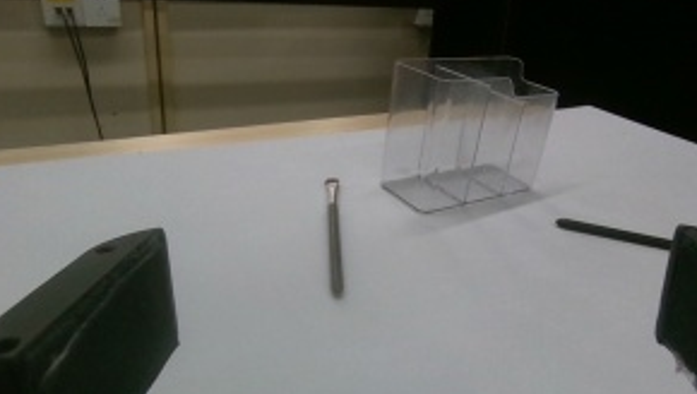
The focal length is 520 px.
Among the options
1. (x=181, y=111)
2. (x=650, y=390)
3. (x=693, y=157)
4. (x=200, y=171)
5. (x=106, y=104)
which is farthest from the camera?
(x=181, y=111)

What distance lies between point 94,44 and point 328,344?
1.338 m

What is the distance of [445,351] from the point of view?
0.834ft

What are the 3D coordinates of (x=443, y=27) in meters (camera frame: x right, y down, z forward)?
(0.278, -0.493, 1.526)

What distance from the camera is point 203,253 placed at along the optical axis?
314 millimetres

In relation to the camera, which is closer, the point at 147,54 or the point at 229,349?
the point at 229,349

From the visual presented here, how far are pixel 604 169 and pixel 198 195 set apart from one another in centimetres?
38.2

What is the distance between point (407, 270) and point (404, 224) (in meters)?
0.058

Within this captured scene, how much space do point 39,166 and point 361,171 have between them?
248mm

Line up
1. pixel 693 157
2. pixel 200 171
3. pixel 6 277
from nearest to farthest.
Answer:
pixel 6 277 < pixel 200 171 < pixel 693 157

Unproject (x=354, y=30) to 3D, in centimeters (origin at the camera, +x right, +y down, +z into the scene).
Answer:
(2.1, -54.8, 173.0)

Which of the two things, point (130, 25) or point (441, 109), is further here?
point (130, 25)

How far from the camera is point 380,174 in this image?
1.379ft

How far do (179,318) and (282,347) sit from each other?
0.056 meters

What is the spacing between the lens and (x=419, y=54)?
1.922m

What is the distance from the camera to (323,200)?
39.2 cm

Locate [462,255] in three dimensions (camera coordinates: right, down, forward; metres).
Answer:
(0.075, 0.039, 0.338)

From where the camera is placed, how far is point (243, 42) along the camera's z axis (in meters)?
1.554

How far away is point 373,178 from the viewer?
0.436 metres

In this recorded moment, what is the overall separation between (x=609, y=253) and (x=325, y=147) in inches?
10.10

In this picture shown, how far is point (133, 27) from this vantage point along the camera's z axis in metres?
1.374

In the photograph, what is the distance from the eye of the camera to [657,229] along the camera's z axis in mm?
397

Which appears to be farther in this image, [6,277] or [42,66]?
[42,66]
